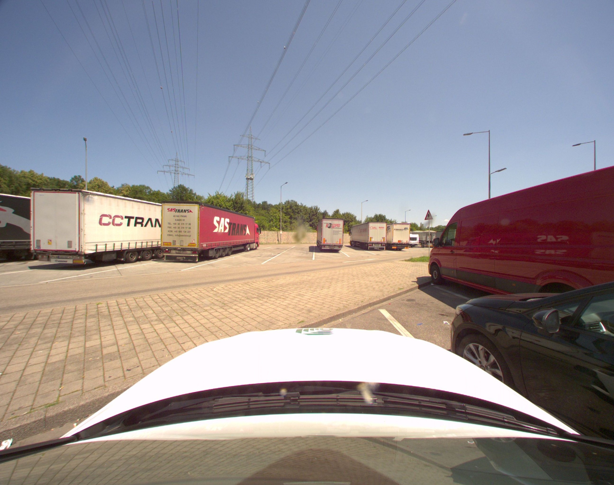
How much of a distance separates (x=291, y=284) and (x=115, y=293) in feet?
16.6

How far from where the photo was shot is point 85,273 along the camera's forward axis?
35.7 feet

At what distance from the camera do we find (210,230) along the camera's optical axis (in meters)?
16.8

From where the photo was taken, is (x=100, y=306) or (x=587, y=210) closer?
(x=587, y=210)

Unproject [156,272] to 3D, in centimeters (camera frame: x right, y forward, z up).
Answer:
(-782, 1162, -156)

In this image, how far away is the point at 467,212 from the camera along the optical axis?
20.8 feet

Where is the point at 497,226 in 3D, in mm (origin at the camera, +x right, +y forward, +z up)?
(4145, 5104, 323)

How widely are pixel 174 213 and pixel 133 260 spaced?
12.7ft

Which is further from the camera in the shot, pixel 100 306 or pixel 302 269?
pixel 302 269

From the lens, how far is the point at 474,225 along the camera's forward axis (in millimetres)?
5971

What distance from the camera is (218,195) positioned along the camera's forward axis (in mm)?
43726

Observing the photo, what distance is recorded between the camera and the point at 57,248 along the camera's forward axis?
1150cm

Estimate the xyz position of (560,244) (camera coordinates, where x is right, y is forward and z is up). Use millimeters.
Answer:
(3992, 3683, -56)

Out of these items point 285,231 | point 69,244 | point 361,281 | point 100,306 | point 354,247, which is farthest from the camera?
point 285,231

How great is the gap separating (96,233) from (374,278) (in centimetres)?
1436

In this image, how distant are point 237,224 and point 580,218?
2208cm

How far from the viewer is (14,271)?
11.3 meters

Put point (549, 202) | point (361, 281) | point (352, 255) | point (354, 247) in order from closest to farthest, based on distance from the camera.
point (549, 202) < point (361, 281) < point (352, 255) < point (354, 247)

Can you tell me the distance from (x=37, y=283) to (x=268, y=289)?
31.4 ft

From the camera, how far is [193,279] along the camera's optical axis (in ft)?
30.6

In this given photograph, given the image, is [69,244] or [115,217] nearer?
[69,244]

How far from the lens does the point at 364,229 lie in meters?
34.3

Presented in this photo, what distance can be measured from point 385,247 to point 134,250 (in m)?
27.8
